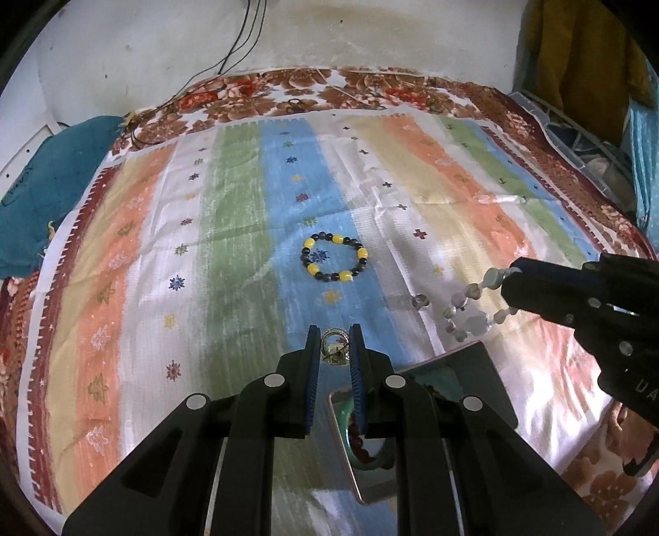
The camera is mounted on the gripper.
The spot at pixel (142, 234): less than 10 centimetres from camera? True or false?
false
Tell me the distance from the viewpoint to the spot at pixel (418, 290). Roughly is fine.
Depth: 29 centimetres.
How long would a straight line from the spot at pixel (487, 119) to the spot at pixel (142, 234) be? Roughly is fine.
~111 centimetres
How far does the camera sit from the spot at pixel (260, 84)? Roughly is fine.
65 centimetres or so.
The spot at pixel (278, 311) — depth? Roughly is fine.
Depth: 27 centimetres.
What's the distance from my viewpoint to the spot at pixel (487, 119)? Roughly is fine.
I'd say 71 centimetres.
